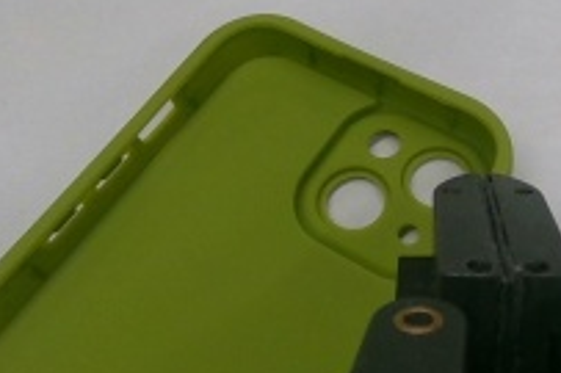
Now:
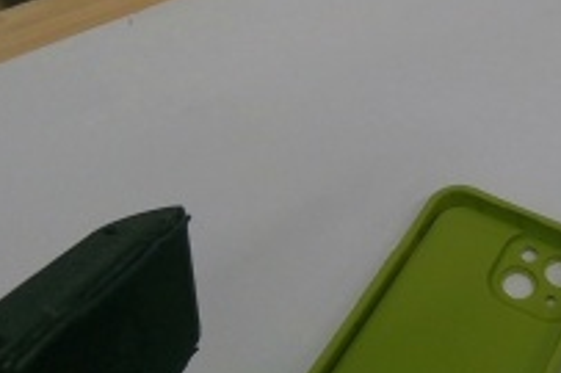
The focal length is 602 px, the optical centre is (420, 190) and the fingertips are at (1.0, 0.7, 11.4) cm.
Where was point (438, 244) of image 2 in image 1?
[220, 123]
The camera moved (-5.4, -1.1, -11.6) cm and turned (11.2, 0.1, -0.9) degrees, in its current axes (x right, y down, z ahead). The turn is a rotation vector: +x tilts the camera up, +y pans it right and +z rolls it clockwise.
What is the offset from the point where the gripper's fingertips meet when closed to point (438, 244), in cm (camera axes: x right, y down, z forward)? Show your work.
In image 1: (220, 123)
Lens distortion: small
With the camera's turn undone = (220, 123) rotated by (-11.2, -0.1, 0.9) degrees = (220, 238)
Disparity in x = 220 - 438 = -218 px
Pixels from centre = 220 - 420 = -200 px
Depth = (focal length × move right - pixels from centre × move ahead) / disparity = (602 × (-5.4) - (-200) × (-11.6)) / (-218) = (-3250.8 - 2320) / (-218) = -5570.8 / (-218) = 25.6 cm
Right of the camera = (x - centre x) × depth / focal length = (438 - 420) × 25.6 / 602 = 0.8 cm
Down from the camera = (y - centre y) × depth / focal length = (244 - 190) × 25.6 / 602 = 2.3 cm
Offset = (right, down, depth) - fingertips = (0.8, 2.3, 25.6) - (1.0, 0.7, 11.4) = (-0.2, 1.6, 14.2) cm
Between the fingers? no
